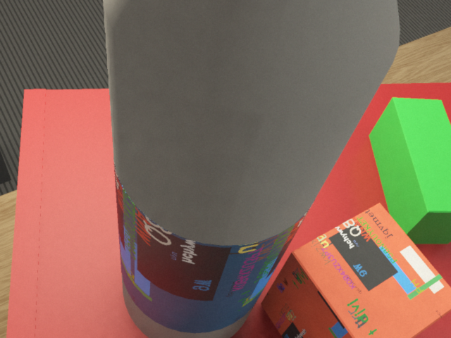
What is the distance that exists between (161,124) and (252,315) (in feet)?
0.739

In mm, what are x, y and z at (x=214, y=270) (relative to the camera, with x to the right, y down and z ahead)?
(-4, 41, 212)

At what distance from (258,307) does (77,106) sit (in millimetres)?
211

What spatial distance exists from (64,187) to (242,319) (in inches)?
6.32

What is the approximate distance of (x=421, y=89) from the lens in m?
0.478

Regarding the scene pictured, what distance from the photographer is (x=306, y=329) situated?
296 millimetres

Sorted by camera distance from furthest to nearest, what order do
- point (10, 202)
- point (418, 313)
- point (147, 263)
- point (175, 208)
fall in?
point (10, 202) → point (418, 313) → point (147, 263) → point (175, 208)

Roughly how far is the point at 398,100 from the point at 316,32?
0.297 metres

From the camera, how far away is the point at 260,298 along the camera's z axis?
0.346m

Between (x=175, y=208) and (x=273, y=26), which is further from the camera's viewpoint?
(x=175, y=208)

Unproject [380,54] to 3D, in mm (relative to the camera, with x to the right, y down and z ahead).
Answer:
(41, -30, 137)

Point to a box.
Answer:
(416, 167)

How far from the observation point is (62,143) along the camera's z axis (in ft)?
1.282

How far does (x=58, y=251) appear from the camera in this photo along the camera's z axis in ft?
1.128

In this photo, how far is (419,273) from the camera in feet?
0.909

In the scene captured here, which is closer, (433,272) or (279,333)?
(433,272)

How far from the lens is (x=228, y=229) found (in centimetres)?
18.1

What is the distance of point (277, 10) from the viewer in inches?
4.58
